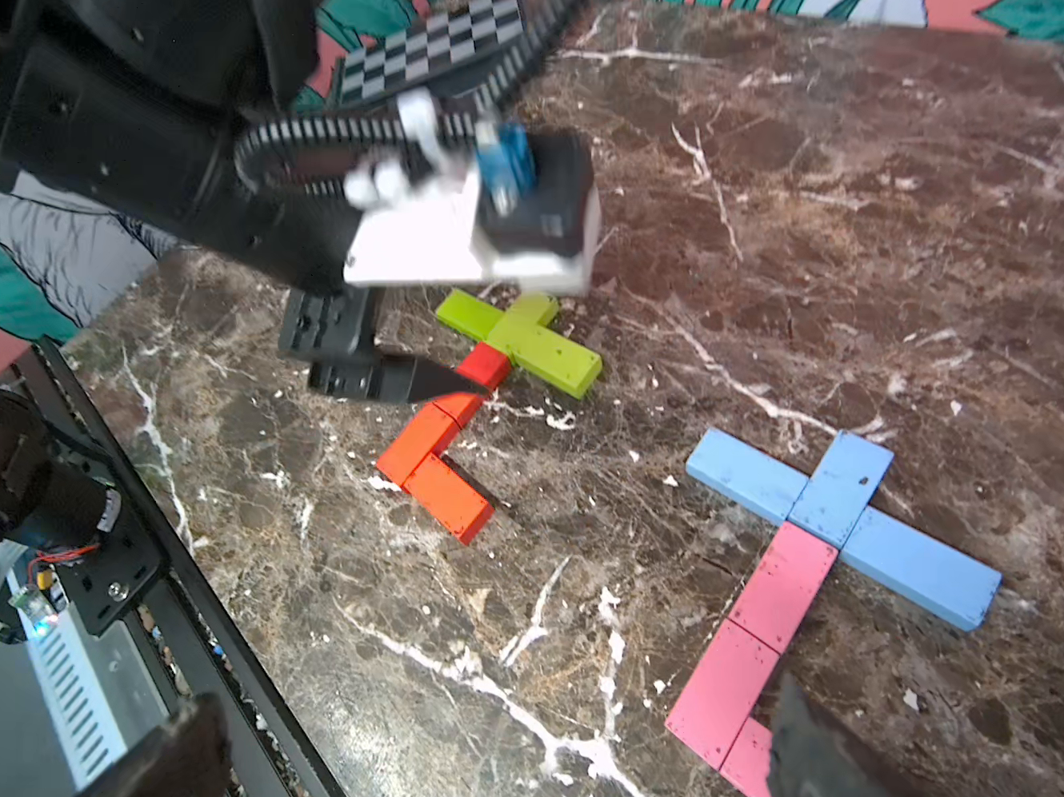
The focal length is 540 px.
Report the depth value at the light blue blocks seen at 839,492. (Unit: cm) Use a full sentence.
The camera sees the light blue blocks seen at 839,492 at a depth of 29.6 centimeters.

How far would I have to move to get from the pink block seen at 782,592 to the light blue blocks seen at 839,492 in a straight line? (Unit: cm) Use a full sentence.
distance from the pink block seen at 782,592 to the light blue blocks seen at 839,492 is roughly 6.3 centimeters

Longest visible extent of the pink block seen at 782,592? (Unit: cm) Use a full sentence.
The longest visible dimension of the pink block seen at 782,592 is 6.0 centimeters.

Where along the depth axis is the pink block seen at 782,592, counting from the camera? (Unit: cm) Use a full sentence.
The pink block seen at 782,592 is at a depth of 28.0 centimeters.

